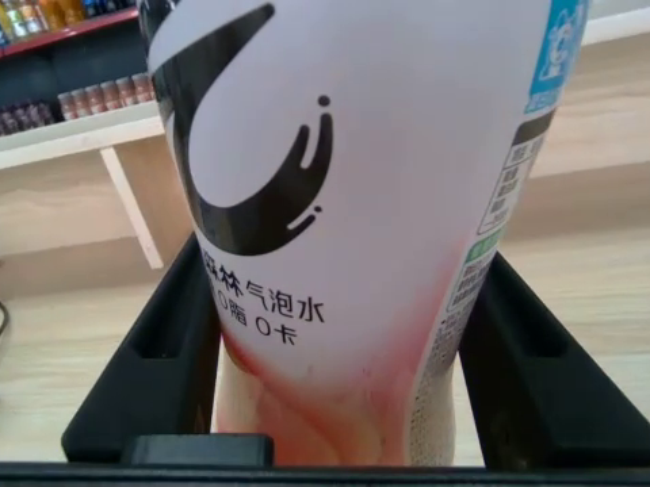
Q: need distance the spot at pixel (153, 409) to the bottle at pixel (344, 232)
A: Straight line: 1.6 inches.
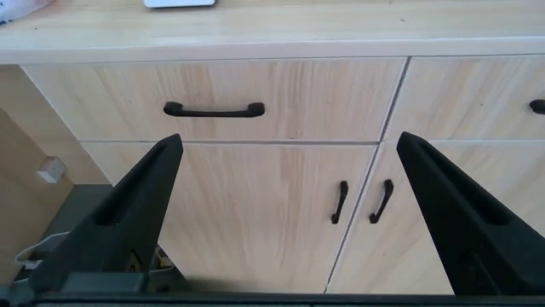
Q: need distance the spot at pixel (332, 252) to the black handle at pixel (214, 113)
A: Straight line: 19.6 inches.
